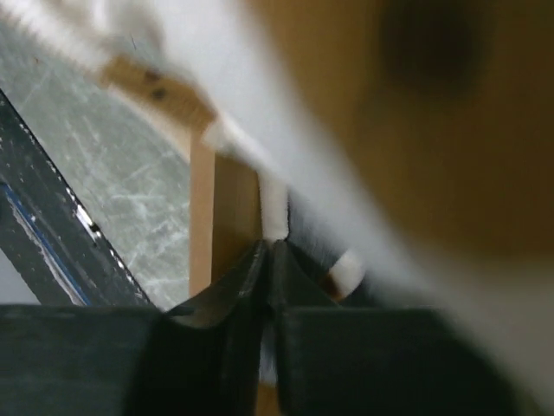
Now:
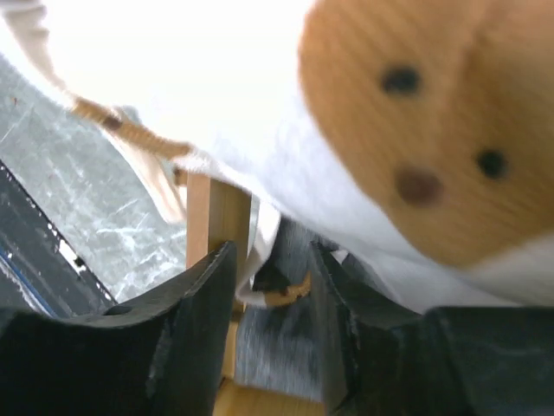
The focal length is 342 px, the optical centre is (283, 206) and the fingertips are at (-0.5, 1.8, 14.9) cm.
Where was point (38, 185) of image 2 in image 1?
[58, 148]
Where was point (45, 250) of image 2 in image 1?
[64, 215]
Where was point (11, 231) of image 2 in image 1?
[34, 194]
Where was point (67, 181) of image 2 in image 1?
[84, 145]
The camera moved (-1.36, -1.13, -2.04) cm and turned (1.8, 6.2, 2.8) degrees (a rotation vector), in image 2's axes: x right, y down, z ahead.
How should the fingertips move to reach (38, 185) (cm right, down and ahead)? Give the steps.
Match in image 1: (58, 148)
Lens distortion: small
Corrected for the turn = (58, 148) rotated by (-1.8, -6.2, -2.8) degrees = (-1, 167)
Shift in x = -1 - 38 = -39 px
Pixels from centre = -1 - 283 = -284 px
Depth = (focal length * move right - pixels from centre * move ahead) / shift = (342 * (-1.36) - (-284) * (-2.04)) / (-39) = (-465.12 - 579.36) / (-39) = -1044.48 / (-39) = 26.8 cm
Right of the camera ≈ -19.6 cm
Down from the camera ≈ -1.7 cm
Offset = (right, down, depth) - fingertips = (-19.6, -1.7, 26.8) - (-0.5, 1.8, 14.9) = (-19.1, -3.5, 11.9) cm
Would closing now pinch that exact spot? no
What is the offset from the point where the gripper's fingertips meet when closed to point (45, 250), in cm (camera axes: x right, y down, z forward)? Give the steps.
Match in image 1: (64, 215)
Lens distortion: small
Corrected for the turn = (64, 215) rotated by (-1.8, -6.2, -2.8) degrees = (8, 239)
Shift in x = 8 - 45 = -37 px
Pixels from centre = 8 - 283 = -275 px
Depth = (focal length * move right - pixels from centre * move ahead) / shift = (342 * (-1.36) - (-275) * (-2.04)) / (-37) = (-465.12 - 561) / (-37) = -1026.12 / (-37) = 27.7 cm
Right of the camera ≈ -19.6 cm
Down from the camera ≈ 3.7 cm
Offset = (right, down, depth) - fingertips = (-19.6, 3.7, 27.7) - (-0.5, 1.8, 14.9) = (-19.1, 1.9, 12.8) cm
Would closing now pinch that exact spot? no
